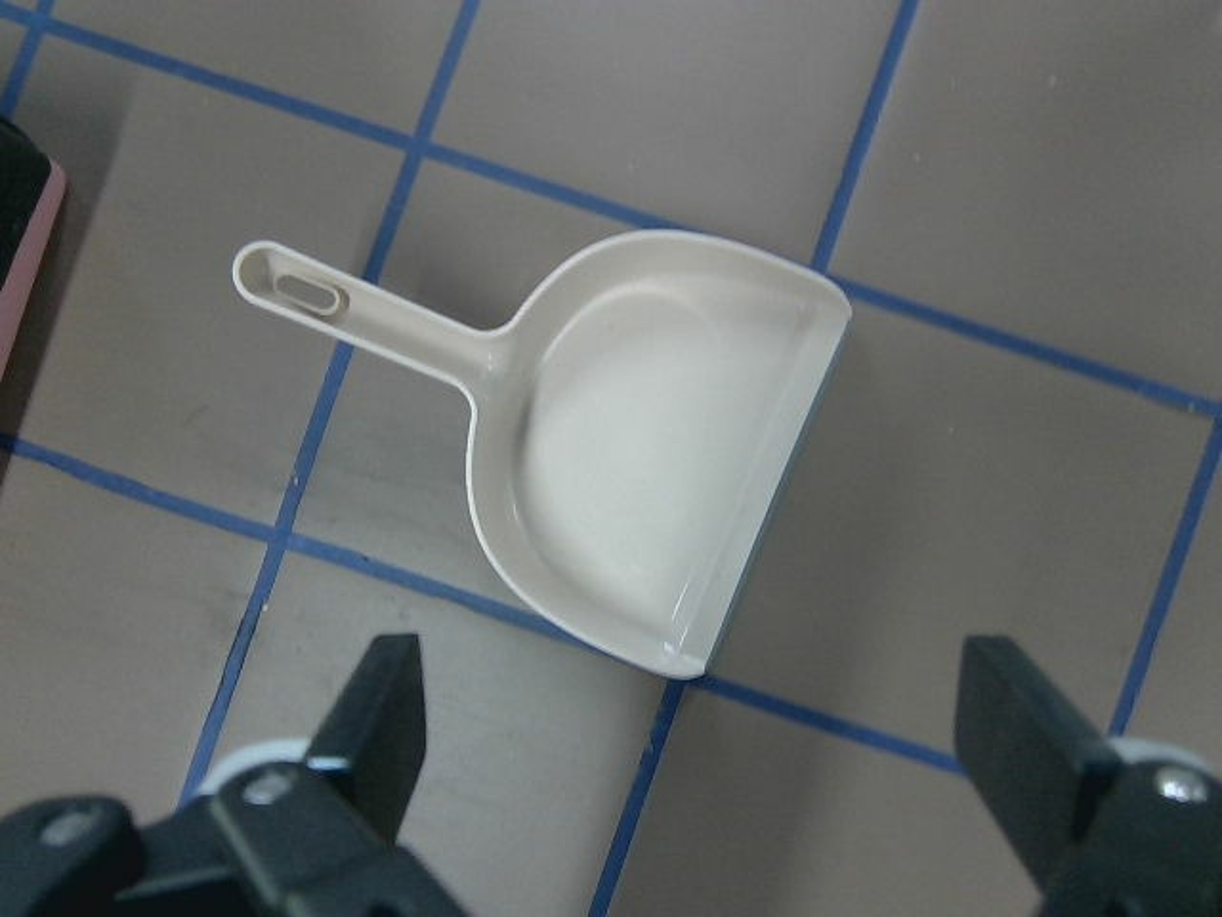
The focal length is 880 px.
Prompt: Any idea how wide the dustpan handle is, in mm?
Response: 33 mm.

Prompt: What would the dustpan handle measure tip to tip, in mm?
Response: 156 mm.

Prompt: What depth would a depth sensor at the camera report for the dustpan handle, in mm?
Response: 502 mm.

